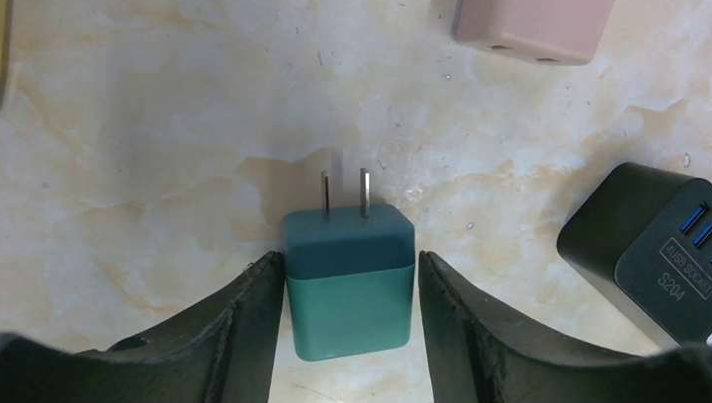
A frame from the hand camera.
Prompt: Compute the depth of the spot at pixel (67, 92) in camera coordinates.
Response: Estimated at 123 mm.

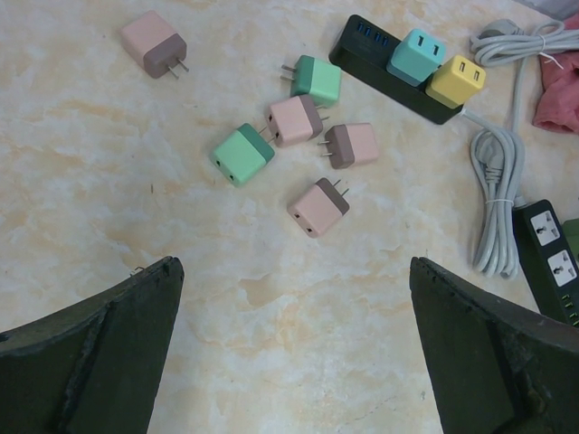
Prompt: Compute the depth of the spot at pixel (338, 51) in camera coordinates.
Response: Estimated at 416 mm.

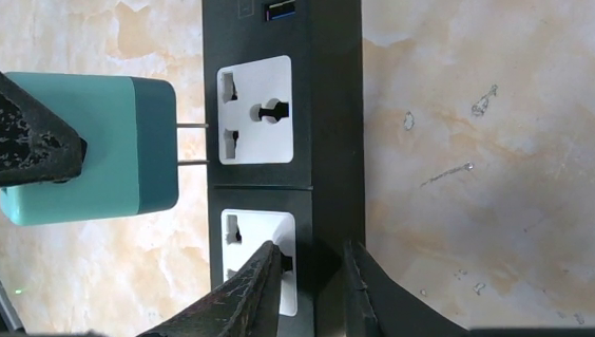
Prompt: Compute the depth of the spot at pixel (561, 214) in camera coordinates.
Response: Estimated at 123 mm.

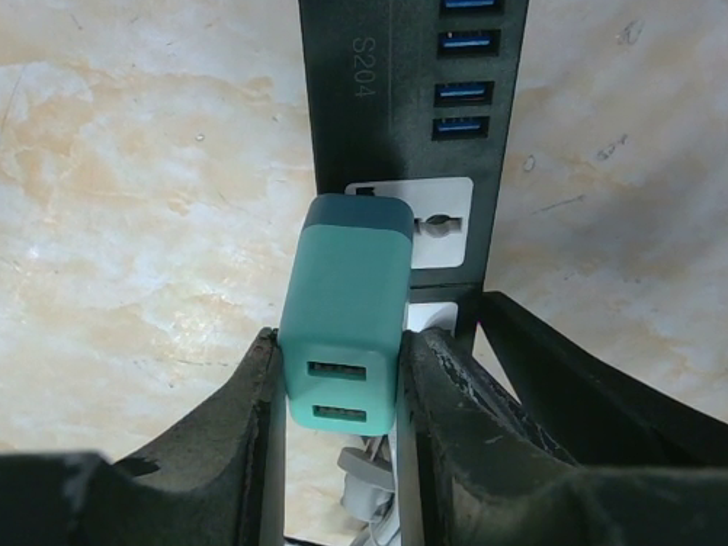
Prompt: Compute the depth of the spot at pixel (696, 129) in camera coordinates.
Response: Estimated at 194 mm.

